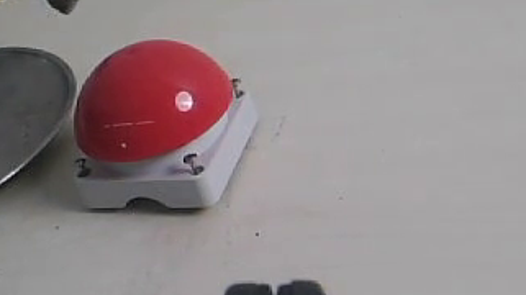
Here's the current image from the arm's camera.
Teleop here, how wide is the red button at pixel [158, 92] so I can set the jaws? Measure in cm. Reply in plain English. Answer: Something like 9.0 centimetres.
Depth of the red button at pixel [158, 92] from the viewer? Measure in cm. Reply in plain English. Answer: Around 43.6 centimetres.
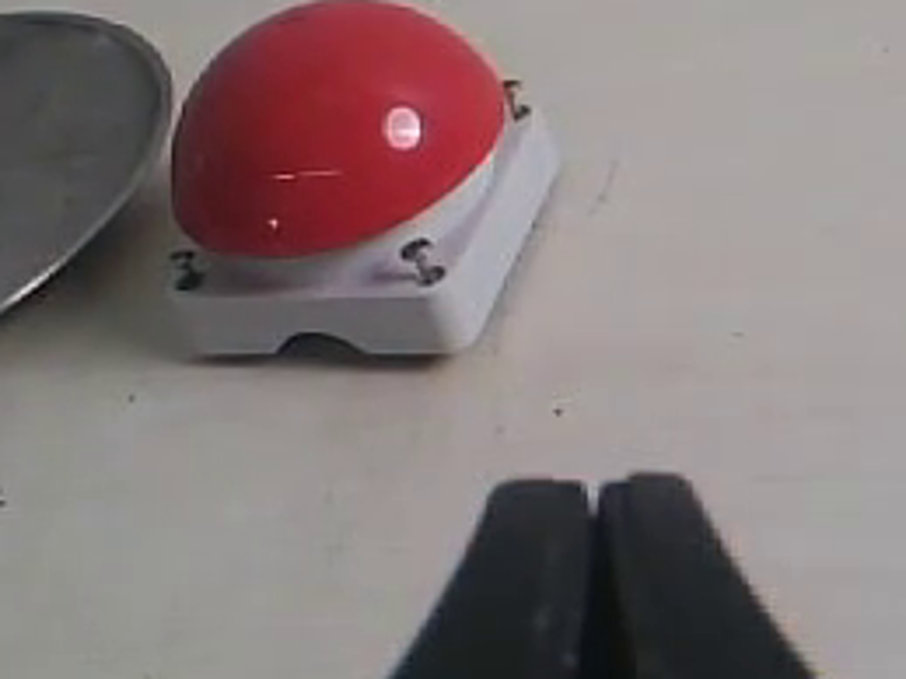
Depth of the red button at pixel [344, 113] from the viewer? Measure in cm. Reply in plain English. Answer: Around 43.7 centimetres.
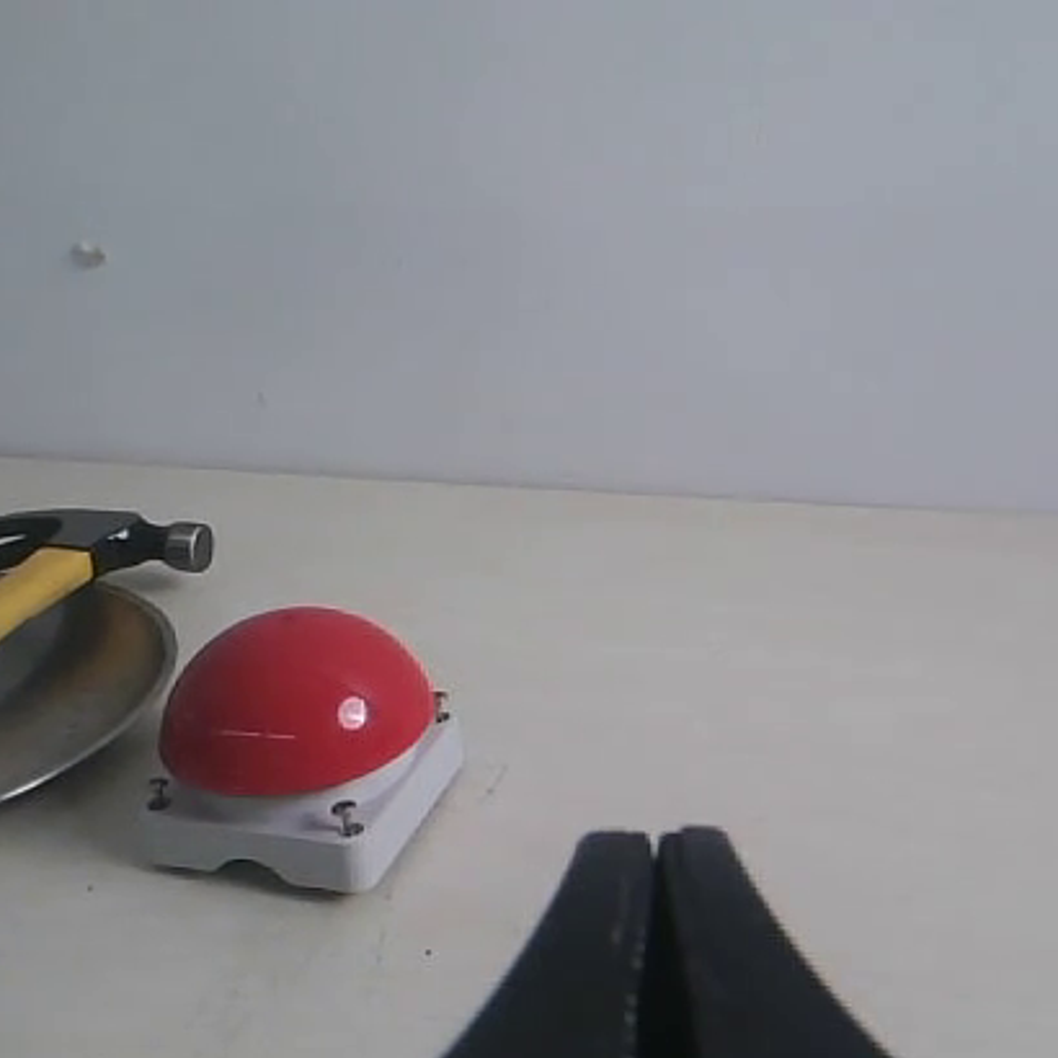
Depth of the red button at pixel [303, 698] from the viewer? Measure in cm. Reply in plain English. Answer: Around 42.5 centimetres.
